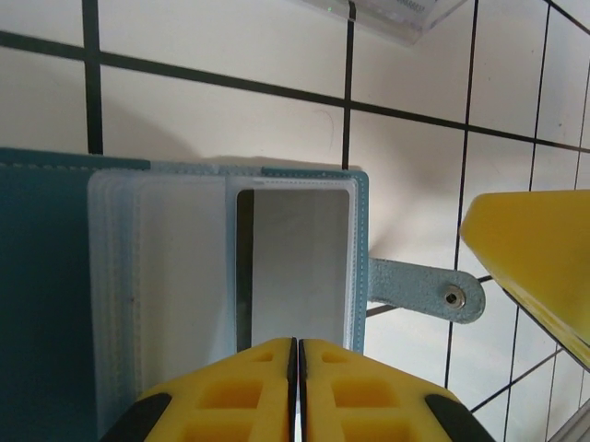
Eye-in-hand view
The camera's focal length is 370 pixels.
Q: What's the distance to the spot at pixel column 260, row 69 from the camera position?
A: Roughly 13.3 cm.
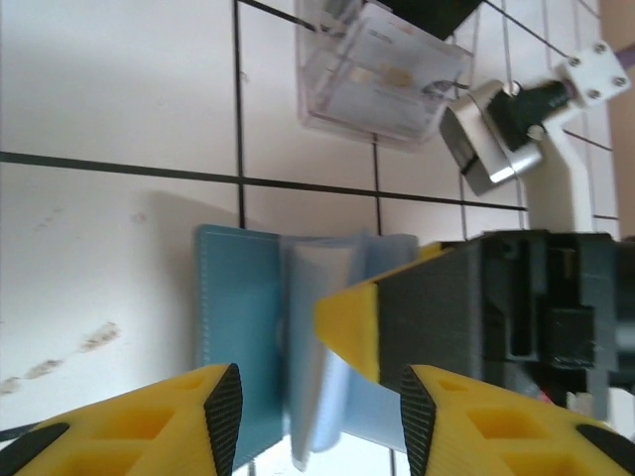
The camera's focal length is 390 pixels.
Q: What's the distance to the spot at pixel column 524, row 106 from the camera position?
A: Roughly 14.8 cm.
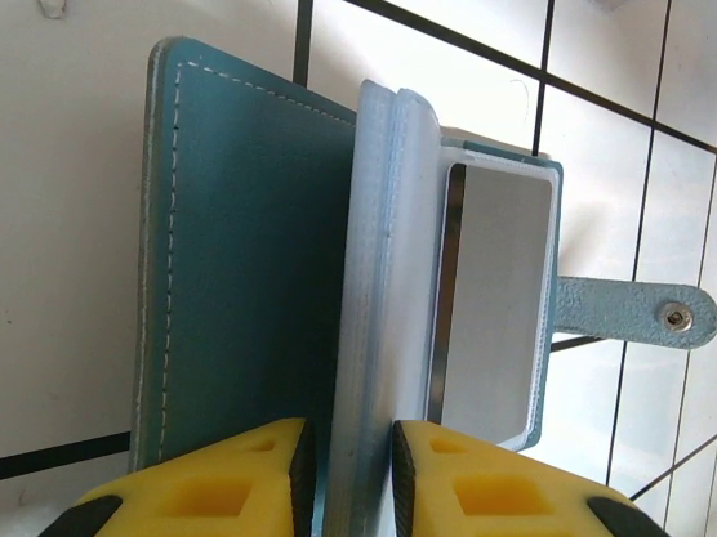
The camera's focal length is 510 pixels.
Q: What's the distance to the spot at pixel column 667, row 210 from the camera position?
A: Roughly 26.7 cm.
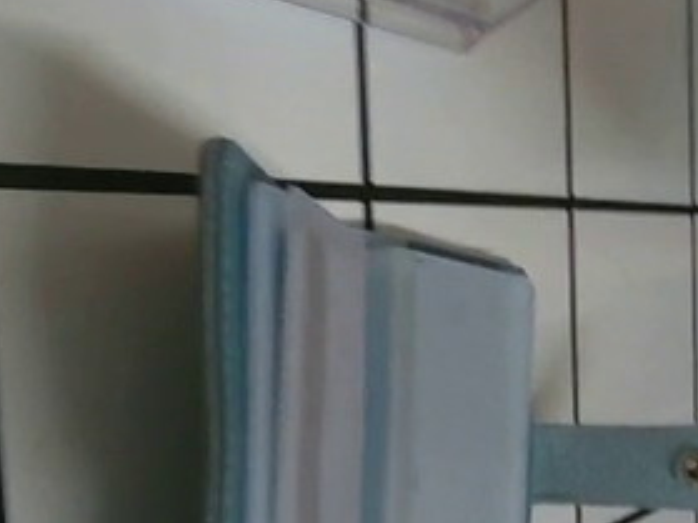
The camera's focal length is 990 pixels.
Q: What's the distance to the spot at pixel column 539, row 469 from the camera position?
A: Roughly 26.3 cm.
